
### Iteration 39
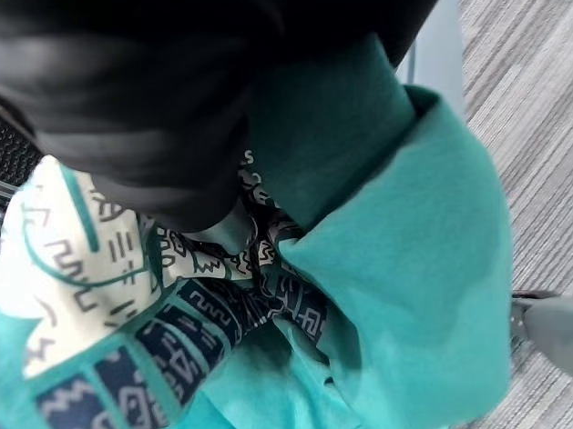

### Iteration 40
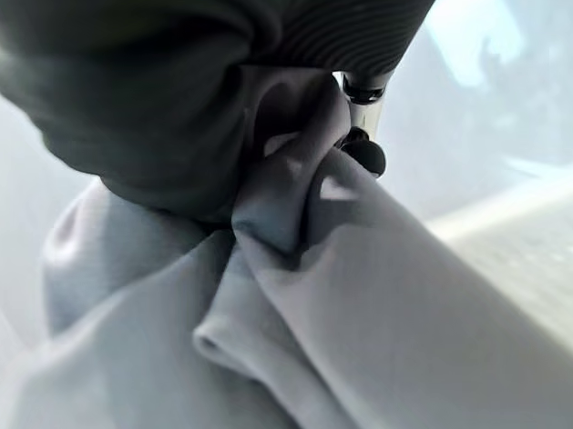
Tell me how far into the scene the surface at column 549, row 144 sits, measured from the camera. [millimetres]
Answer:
approximately 376 millimetres
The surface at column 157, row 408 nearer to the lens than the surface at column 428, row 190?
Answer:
yes
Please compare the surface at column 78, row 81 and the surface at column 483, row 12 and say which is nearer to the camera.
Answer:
the surface at column 78, row 81
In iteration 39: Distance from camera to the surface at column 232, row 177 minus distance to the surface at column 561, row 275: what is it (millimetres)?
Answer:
approximately -330 millimetres
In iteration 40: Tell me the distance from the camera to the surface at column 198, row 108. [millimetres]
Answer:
approximately 61 millimetres
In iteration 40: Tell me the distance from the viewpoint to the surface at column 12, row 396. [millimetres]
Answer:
approximately 72 millimetres
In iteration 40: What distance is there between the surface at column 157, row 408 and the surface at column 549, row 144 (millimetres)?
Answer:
approximately 492 millimetres
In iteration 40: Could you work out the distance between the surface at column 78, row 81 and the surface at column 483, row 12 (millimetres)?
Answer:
approximately 481 millimetres
